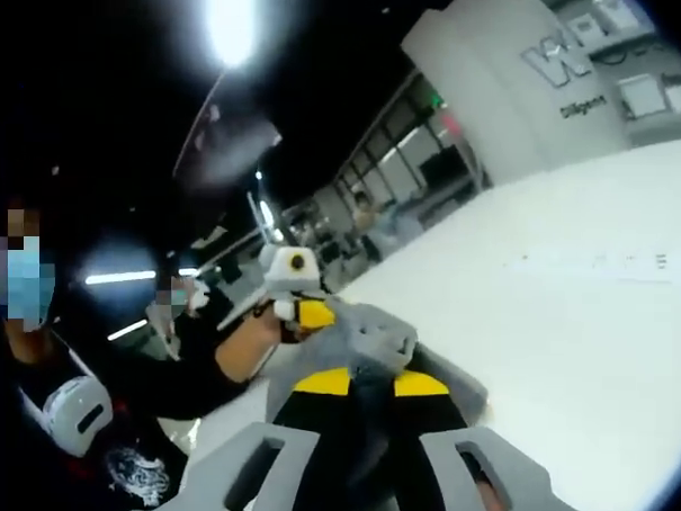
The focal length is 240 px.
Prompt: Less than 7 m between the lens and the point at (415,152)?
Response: Yes.

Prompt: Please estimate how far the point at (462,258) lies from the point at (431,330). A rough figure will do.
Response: 0.2 m.

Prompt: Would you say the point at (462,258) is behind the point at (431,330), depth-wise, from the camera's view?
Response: Yes.

